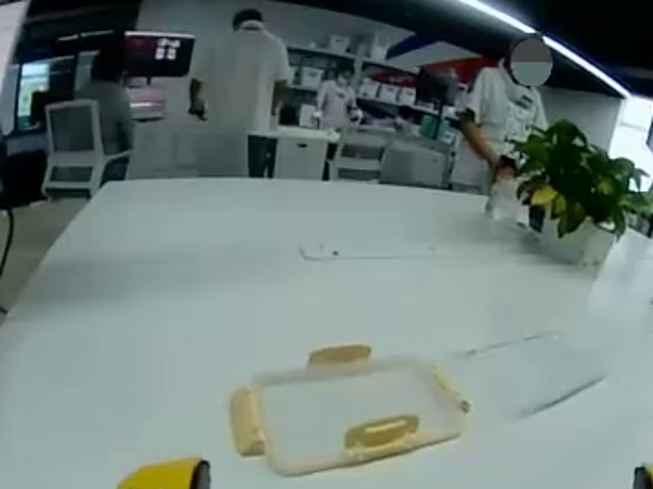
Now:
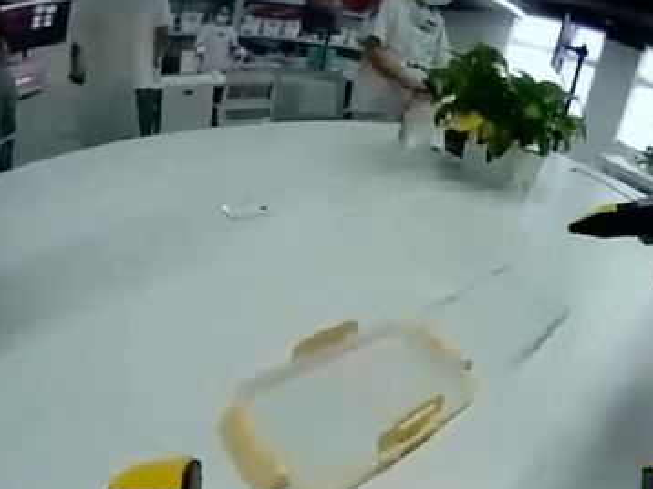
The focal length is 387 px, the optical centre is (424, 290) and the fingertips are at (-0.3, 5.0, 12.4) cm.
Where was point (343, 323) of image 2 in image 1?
[356, 346]
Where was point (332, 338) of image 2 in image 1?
[345, 357]
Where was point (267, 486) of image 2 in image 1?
[246, 446]
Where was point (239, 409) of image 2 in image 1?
[249, 393]
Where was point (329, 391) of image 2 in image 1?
[330, 398]
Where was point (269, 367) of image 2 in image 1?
[285, 369]
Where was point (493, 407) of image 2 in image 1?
[476, 444]
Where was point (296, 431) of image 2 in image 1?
[289, 420]
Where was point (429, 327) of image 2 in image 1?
[437, 370]
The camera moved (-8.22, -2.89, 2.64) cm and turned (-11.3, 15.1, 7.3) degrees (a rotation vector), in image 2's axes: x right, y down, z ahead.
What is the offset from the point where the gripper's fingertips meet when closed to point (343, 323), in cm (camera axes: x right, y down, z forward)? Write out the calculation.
Same point in image 1: (356, 346)
Lens distortion: small
With the camera's turn undone = (356, 346) rotated by (11.3, -15.1, -7.3) degrees = (248, 286)
Shift in x = 248 − 343 = -95 px
Pixels from centre = 248 − 424 = -176 px
Depth = (focal length × move right − pixels from centre × move ahead) ÷ shift = (387 × (-8.22) − (-176) × 2.64) ÷ (-95) = (-3181.14 − (-464.64)) ÷ (-95) = -2716.5 ÷ (-95) = 28.6 cm
Right of the camera = (x − centre x) × depth ÷ focal length = (343 − 424) × 28.6 ÷ 387 = -6.0 cm
Down from the camera = (y − centre y) × depth ÷ focal length = (323 − 290) × 28.6 ÷ 387 = 2.4 cm
From the fingertips = (right, down, depth) − fingertips = (-6.0, 2.4, 28.6) − (-0.3, 5.0, 12.4) = (-5.7, -2.6, 16.2) cm
Would closing now pinch that exact spot? no
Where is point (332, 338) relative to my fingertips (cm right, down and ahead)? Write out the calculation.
Same point in image 1: (345, 357)
Lens distortion: small
With the camera's turn undone = (345, 357) rotated by (11.3, -15.1, -7.3) degrees = (238, 299)
Shift in x = 238 − 332 = -94 px
Pixels from centre = 238 − 424 = -186 px
Depth = (focal length × move right − pixels from centre × move ahead) ÷ shift = (387 × (-8.22) − (-186) × 2.64) ÷ (-94) = (-3181.14 − (-491.04)) ÷ (-94) = -2690.1 ÷ (-94) = 28.6 cm
Right of the camera ≈ -7.0 cm
Down from the camera ≈ 3.6 cm
From the fingertips = (right, down, depth) − fingertips = (-7.0, 3.6, 28.6) − (-0.3, 5.0, 12.4) = (-6.7, -1.4, 16.2) cm
Would closing now pinch that exact spot? no
